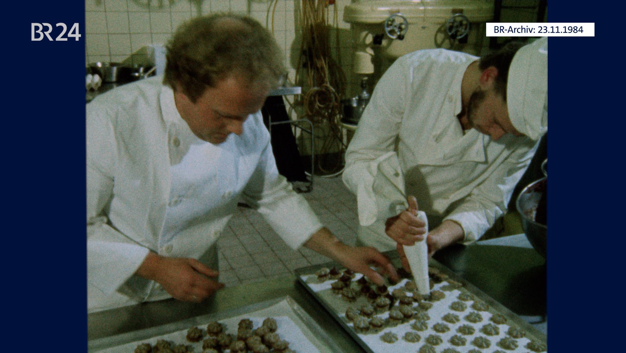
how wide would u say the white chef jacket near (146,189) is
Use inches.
21.9 in.
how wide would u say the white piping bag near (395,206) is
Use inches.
6.8 in.
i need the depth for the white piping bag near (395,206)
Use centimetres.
188.8 cm.
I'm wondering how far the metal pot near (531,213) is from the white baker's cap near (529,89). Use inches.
16.3 in.
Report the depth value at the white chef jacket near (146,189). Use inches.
68.6 in.
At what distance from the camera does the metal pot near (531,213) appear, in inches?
78.7 in.
